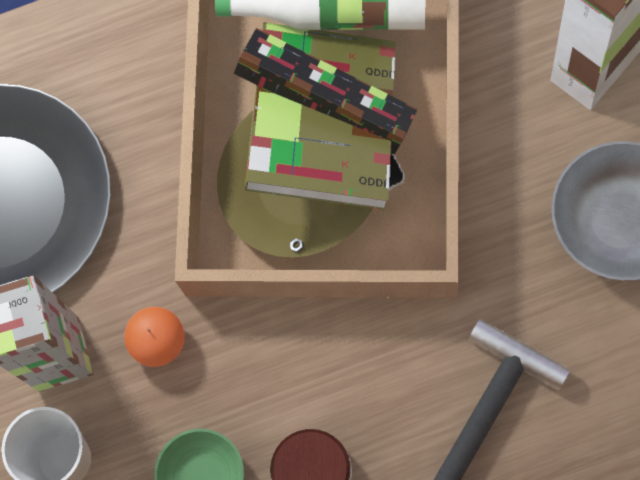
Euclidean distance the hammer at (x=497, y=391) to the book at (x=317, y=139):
0.33 m
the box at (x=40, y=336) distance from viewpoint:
1.54 m
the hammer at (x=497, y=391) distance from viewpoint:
1.66 m
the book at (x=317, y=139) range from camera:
1.67 m
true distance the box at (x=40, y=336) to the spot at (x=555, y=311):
0.56 m
